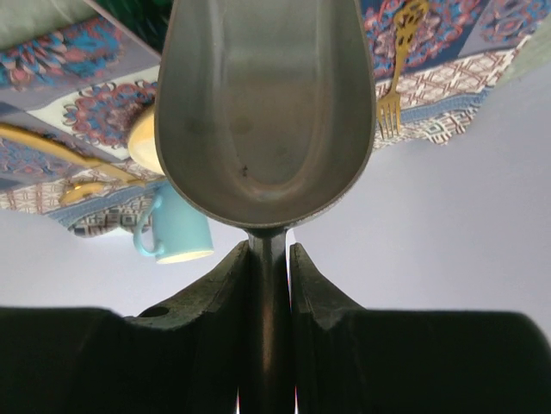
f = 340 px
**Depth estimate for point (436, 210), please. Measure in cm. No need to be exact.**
approx. 51 cm

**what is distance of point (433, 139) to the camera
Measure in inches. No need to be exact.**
approx. 20 in

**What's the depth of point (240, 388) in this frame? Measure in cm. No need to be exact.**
approx. 7 cm

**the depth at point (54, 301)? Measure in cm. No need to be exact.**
approx. 47 cm

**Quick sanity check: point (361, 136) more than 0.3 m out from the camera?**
no

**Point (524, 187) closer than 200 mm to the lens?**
no

